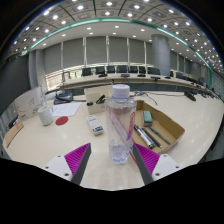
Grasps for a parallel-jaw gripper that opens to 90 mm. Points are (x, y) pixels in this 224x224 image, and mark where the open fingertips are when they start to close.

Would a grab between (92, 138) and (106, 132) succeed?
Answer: No

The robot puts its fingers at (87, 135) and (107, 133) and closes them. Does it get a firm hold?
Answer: No

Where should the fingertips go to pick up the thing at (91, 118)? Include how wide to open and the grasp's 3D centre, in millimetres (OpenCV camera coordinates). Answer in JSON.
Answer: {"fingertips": [[87, 127], [100, 123]], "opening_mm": 67, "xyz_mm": [-89, 69, 420]}

